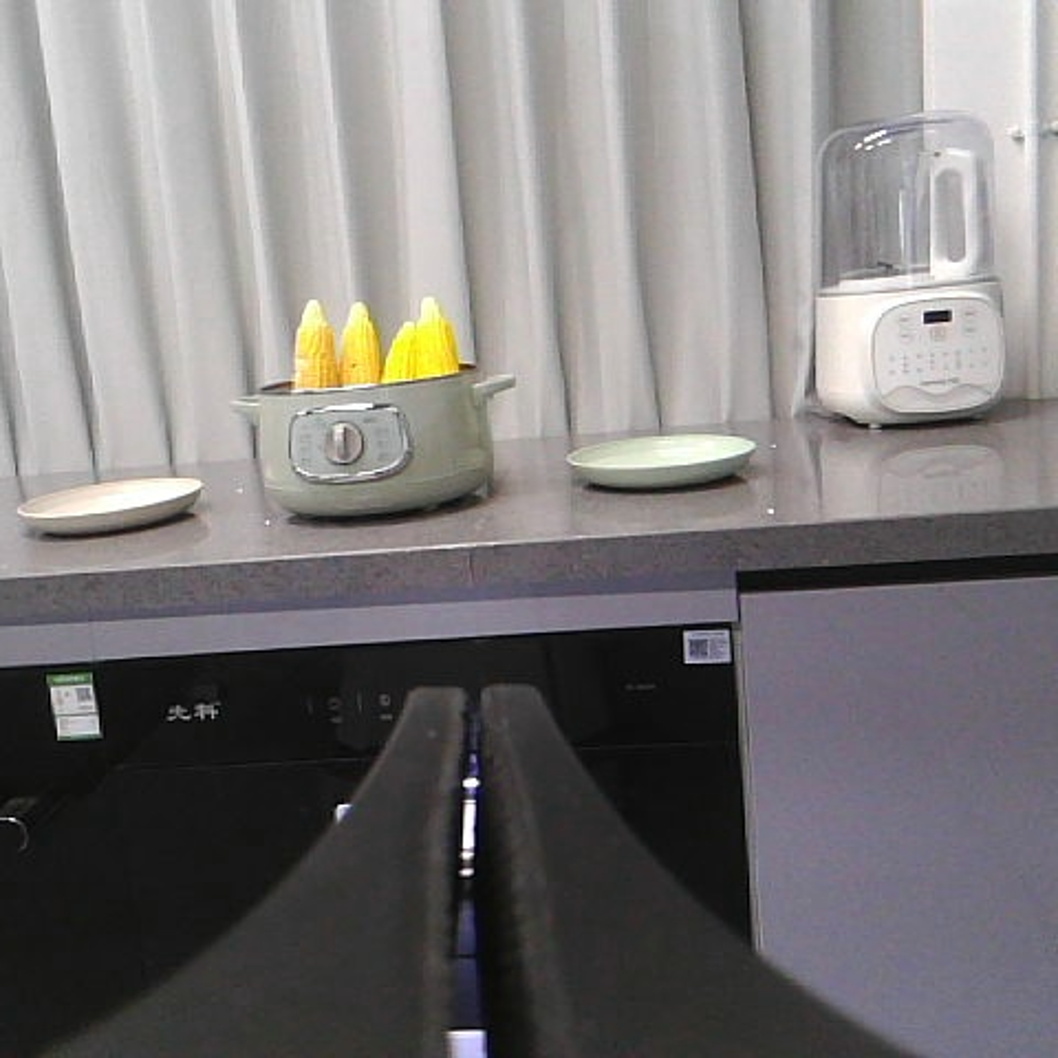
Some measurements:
**How long is the blender at its longest point? No need to be exact. Write numbers in words.**
thirty-six centimetres

**How far off is the counter from whoever took this picture? No need to be exact. Write numbers in words.**
ninety-four centimetres

**How about the blender, does it exceed 50 centimetres across? Reply YES or NO.**
NO

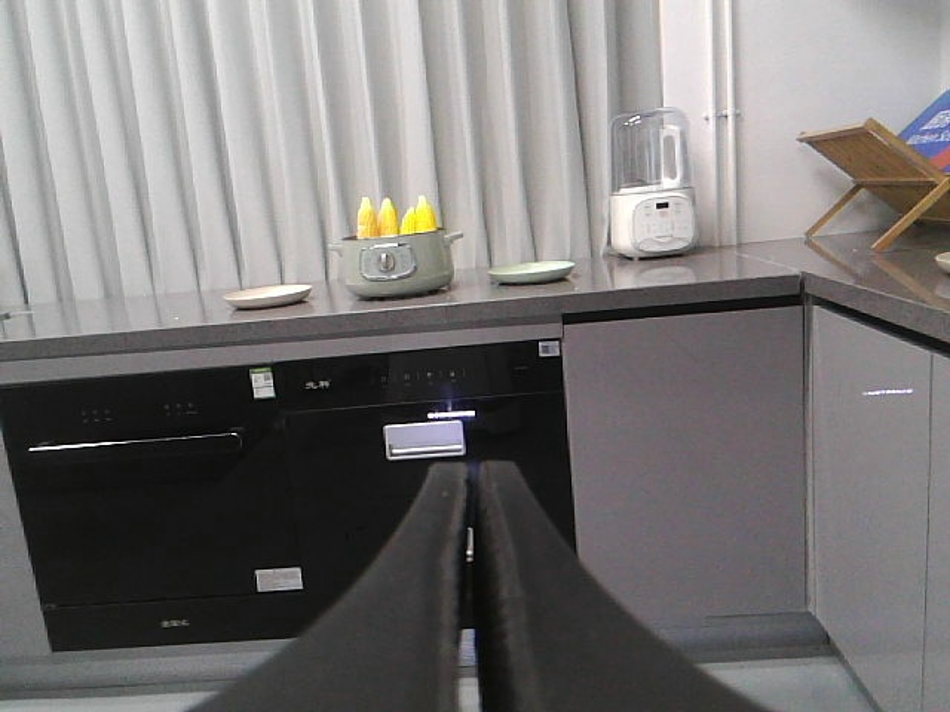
**How long is the white blender at its longest point? No need to be exact. Write numbers in words.**
thirty-six centimetres

**How far off is the wooden rack from whoever took this picture? No need to be exact. Write numbers in words.**
one hundred seventy-three centimetres

**How about the white blender, does it exceed 30 centimetres across? Reply YES or NO.**
NO

